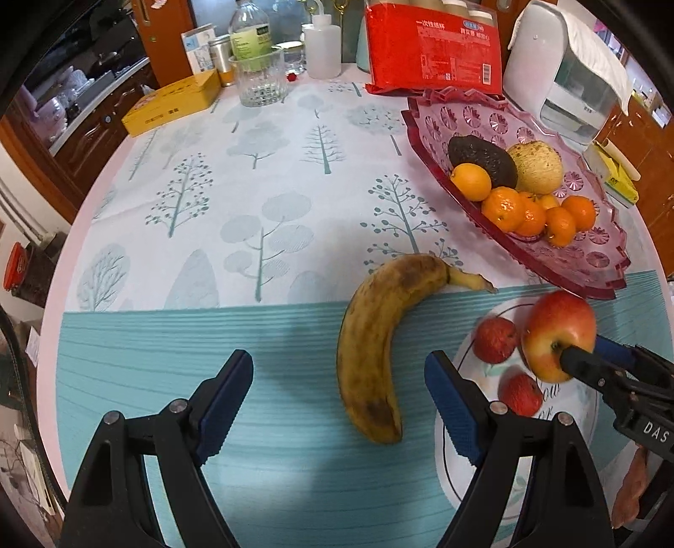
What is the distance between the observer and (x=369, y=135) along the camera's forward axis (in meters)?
0.266

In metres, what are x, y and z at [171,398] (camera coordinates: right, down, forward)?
(-0.125, 0.086, 0.155)

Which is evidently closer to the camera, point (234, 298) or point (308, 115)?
point (234, 298)

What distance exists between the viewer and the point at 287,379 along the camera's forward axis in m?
0.164

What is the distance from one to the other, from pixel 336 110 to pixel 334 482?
1.304 ft

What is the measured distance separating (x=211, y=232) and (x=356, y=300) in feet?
0.484

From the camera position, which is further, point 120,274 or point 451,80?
point 451,80

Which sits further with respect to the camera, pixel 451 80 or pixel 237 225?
pixel 451 80

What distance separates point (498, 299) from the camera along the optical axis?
0.185 m

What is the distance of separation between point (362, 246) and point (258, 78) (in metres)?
0.298

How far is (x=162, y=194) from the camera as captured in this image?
9.33 inches

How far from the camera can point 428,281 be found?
16.4cm

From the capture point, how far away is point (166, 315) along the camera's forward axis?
0.181 m

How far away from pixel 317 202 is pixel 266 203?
47 mm

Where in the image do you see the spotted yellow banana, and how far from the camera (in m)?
[374,342], 0.144 m

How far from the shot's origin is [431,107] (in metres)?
0.207

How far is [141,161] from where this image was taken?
0.893ft

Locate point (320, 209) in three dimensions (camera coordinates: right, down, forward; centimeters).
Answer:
(-1.3, -6.6, 21.9)
